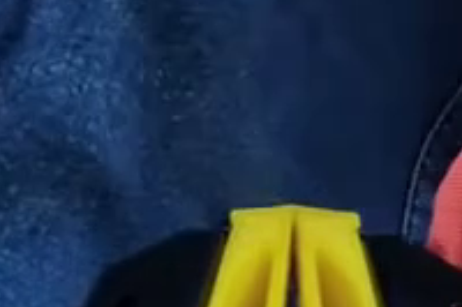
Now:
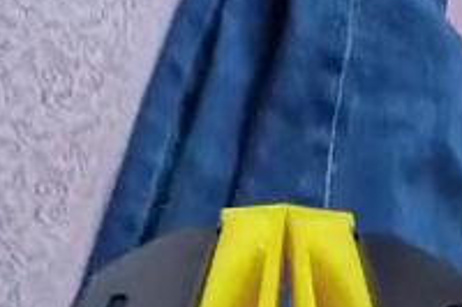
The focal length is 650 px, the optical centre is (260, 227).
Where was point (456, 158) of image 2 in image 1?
out of view
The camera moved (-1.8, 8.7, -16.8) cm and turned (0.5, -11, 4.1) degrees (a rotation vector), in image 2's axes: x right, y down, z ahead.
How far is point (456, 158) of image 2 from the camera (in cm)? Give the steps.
Same point in image 1: out of view, so can't triangulate
Depth ~ 38.1 cm
